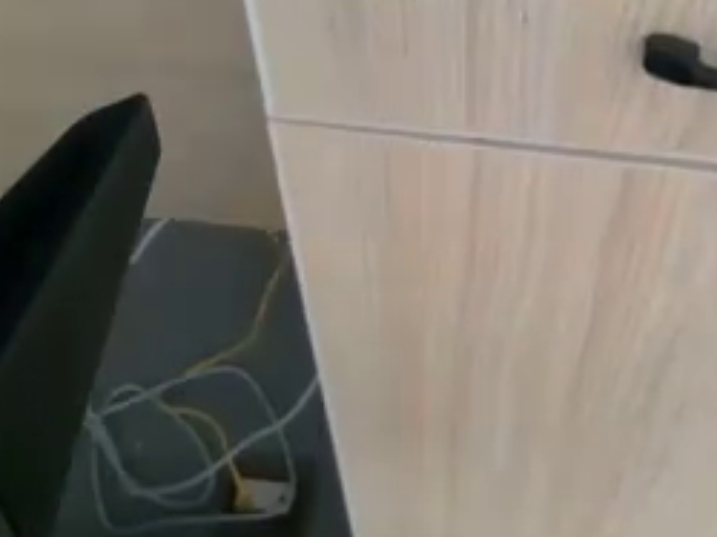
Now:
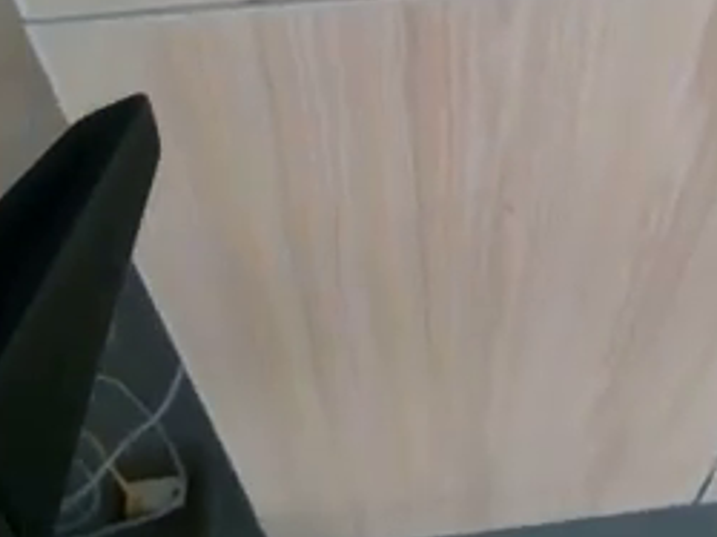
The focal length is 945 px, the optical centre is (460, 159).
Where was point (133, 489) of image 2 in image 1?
[245, 485]
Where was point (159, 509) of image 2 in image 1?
[265, 511]
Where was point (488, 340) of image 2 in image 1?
[621, 461]
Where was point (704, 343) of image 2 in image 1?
out of view
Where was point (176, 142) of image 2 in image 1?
[375, 241]
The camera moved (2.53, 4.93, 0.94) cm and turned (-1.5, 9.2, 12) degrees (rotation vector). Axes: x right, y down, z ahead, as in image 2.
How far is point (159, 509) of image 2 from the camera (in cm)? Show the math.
In image 1: (265, 511)
Lens distortion: small
Corrected for the turn = (265, 511) rotated by (1.5, -9.2, -12) degrees = (183, 547)
Shift in y = 547 - 509 = 38 px
Pixels from centre = 547 - 159 = 388 px
Depth = (focal length * move down - pixels from centre * move ahead) / shift = (945 * 4.93 - 388 * 0.94) / 38 = (4658.85 - 364.72) / 38 = 4294.13 / 38 = 113.0 cm
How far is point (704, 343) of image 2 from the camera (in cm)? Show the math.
In image 1: out of view, so can't triangulate
Estimated depth ≈ 73.7 cm
